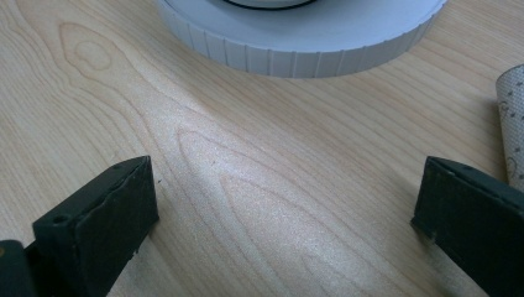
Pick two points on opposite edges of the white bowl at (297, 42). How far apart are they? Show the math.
Physical span ≈ 11.5 cm
Edges: (179, 38), (419, 38)
Apparent span = 419 − 179 = 240 px
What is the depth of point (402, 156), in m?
0.104
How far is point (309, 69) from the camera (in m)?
0.118
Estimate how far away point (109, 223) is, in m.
0.061
